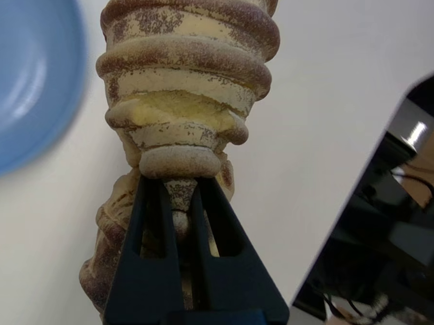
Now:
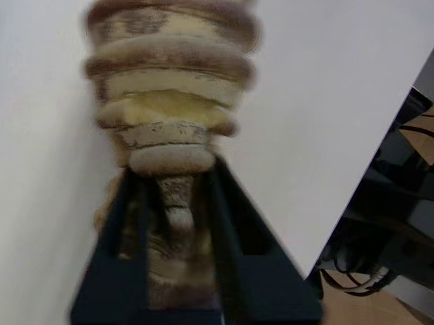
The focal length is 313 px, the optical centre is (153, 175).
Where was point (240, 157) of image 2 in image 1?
[250, 172]
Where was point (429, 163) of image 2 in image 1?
[421, 205]
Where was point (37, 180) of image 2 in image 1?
[106, 174]
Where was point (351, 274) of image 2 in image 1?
[353, 302]
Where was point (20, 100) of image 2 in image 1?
[103, 119]
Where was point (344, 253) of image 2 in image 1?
[345, 280]
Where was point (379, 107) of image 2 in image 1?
[358, 145]
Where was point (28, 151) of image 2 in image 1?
[103, 153]
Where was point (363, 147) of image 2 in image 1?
[347, 175]
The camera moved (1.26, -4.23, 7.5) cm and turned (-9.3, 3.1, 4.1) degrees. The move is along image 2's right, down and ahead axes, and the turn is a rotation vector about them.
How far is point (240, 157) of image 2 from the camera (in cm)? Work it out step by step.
Same point in image 1: (250, 172)
Lens distortion: small
Without the rotation = (250, 172) rotated by (9.3, -3.1, -4.1) degrees = (231, 115)
Parallax in y = 115 - 157 = -42 px
Pixels from centre = 115 - 175 = -60 px
Depth = (focal length * move down - pixels from centre * move ahead) / parallax = (313 * (-4.23) - (-60) * 7.5) / (-42) = (-1323.99 - (-450)) / (-42) = -873.99 / (-42) = 20.8 cm
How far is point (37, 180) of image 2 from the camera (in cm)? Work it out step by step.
Same point in image 1: (106, 174)
Lens distortion: small
Without the rotation = (106, 174) rotated by (9.3, -3.1, -4.1) degrees = (86, 127)
Parallax in y = 127 - 180 = -53 px
Pixels from centre = 127 - 175 = -48 px
Depth = (focal length * move down - pixels from centre * move ahead) / parallax = (313 * (-4.23) - (-48) * 7.5) / (-53) = (-1323.99 - (-360)) / (-53) = -963.99 / (-53) = 18.2 cm
